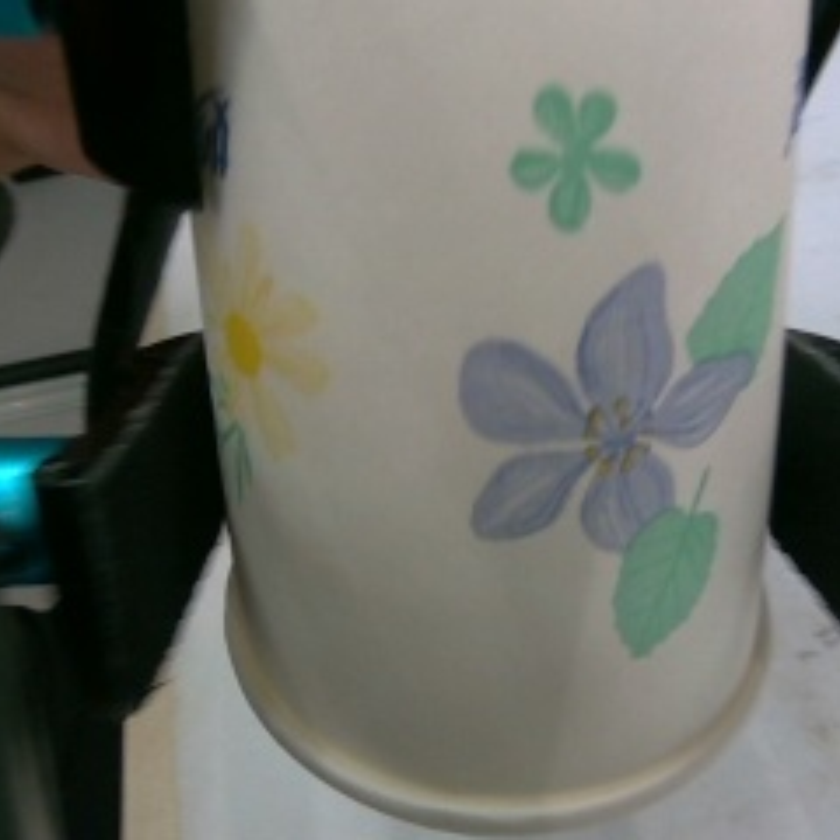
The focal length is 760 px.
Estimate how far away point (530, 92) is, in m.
0.061
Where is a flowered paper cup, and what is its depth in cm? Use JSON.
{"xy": [491, 225], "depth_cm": 6.4}
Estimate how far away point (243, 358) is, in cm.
8.0
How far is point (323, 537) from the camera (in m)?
0.080
